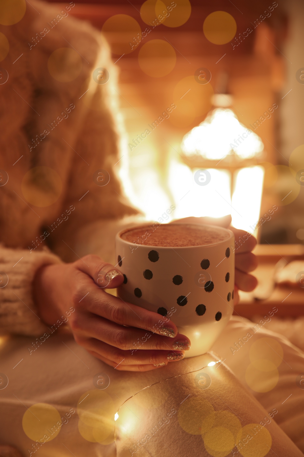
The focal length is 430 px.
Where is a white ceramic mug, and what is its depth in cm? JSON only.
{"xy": [182, 284], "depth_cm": 33.9}
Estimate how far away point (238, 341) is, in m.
0.473
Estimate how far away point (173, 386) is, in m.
0.369
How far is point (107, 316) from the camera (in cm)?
36.2
